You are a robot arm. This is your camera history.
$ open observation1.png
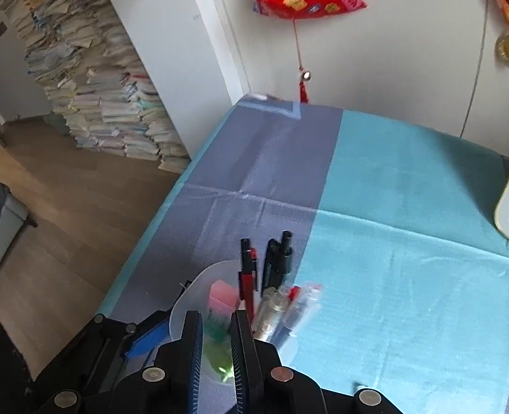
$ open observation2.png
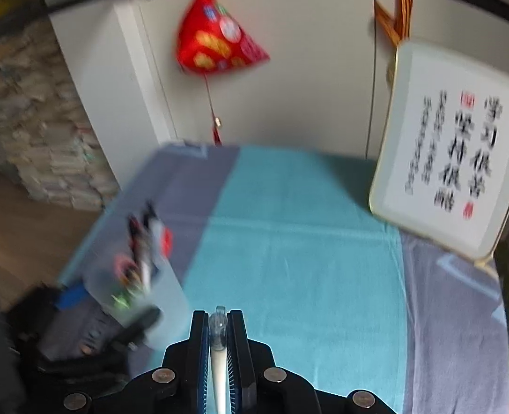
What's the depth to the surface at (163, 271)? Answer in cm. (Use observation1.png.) 28.7 cm
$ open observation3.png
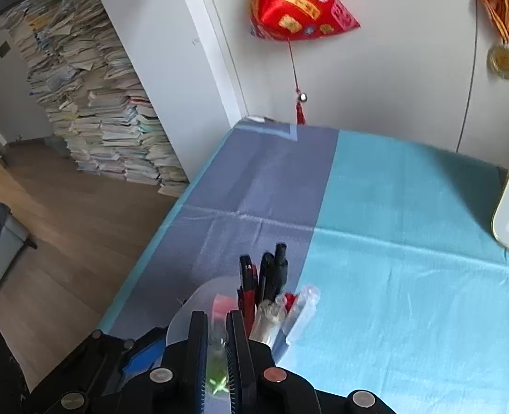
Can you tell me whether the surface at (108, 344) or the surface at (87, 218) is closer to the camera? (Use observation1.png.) The surface at (108, 344)
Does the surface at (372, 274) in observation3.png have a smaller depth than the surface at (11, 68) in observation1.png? Yes
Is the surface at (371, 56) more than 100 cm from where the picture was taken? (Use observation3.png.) No
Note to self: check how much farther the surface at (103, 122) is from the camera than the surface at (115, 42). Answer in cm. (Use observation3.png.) 37.0 cm
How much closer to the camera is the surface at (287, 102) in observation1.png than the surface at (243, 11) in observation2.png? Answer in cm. 8.6 cm
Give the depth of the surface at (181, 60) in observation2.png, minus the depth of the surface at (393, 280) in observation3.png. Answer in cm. 21.2 cm
